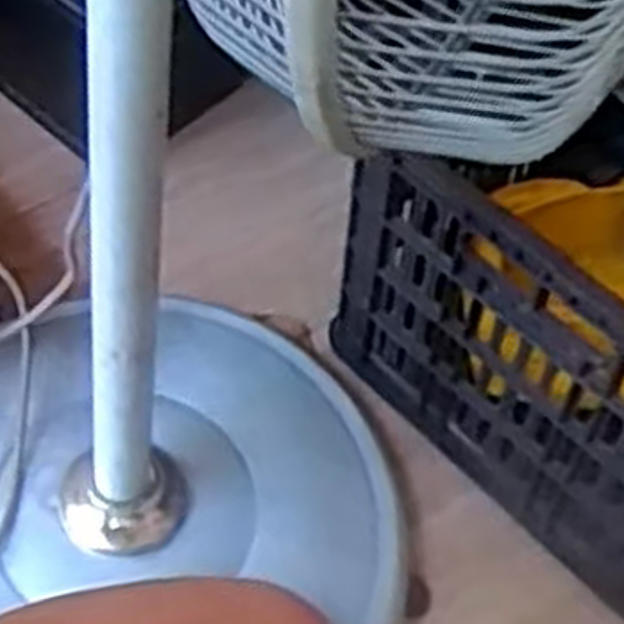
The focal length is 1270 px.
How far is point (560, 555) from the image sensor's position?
0.915 meters

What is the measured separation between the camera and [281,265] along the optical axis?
3.498ft

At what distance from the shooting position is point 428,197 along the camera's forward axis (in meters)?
0.794

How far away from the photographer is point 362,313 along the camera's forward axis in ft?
3.127

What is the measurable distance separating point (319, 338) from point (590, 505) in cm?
24.5

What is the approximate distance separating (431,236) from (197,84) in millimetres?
428

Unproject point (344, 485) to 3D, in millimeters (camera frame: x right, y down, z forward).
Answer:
(21, 120, 919)

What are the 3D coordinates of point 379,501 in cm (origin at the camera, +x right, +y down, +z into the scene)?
(4.5, 12.9, 91.1)

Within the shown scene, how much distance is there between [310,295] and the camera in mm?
1048

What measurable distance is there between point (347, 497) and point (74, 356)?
0.742 ft

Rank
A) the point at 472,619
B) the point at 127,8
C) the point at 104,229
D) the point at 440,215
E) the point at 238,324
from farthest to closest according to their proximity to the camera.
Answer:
the point at 238,324 > the point at 472,619 > the point at 440,215 > the point at 104,229 > the point at 127,8

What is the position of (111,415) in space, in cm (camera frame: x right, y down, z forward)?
(-11.9, 6.2, 75.6)

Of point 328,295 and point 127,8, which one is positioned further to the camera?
point 328,295

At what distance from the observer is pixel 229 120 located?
3.757 ft

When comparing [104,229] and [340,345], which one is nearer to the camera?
[104,229]

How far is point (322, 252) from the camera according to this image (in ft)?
3.497

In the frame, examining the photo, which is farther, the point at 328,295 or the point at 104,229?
the point at 328,295

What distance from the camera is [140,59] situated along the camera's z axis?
0.538 m

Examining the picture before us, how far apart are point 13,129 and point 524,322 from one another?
1.776 ft

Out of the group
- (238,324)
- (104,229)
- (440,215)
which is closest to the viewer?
(104,229)

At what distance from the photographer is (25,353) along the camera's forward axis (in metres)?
0.948

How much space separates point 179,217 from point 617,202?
1.185ft

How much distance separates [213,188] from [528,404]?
1.213 ft
